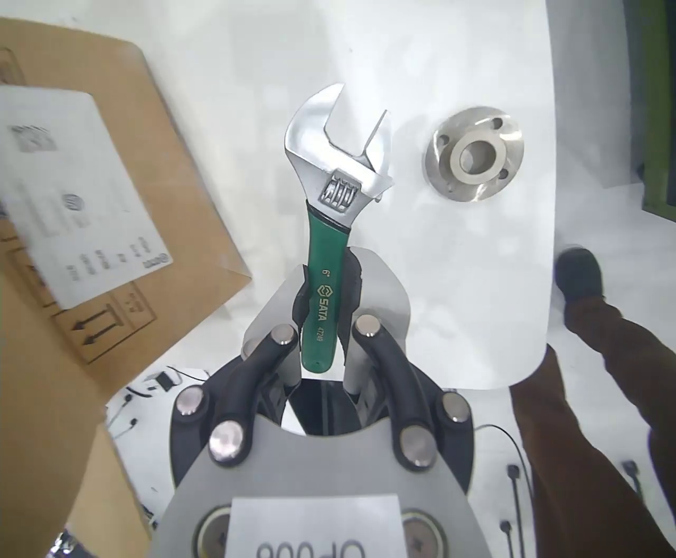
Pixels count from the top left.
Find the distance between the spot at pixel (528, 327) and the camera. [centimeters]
The spot at pixel (528, 327) sits about 19.0 cm away.
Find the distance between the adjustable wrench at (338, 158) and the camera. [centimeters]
The adjustable wrench at (338, 158) sits about 10.1 cm away.
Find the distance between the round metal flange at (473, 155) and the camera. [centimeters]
The round metal flange at (473, 155) sits about 14.5 cm away.
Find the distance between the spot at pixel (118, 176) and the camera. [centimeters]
The spot at pixel (118, 176) sits about 16.7 cm away.
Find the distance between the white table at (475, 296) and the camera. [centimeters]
The white table at (475, 296) sits about 19.5 cm away.
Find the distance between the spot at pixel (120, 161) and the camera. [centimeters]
The spot at pixel (120, 161) sits about 17.0 cm away.
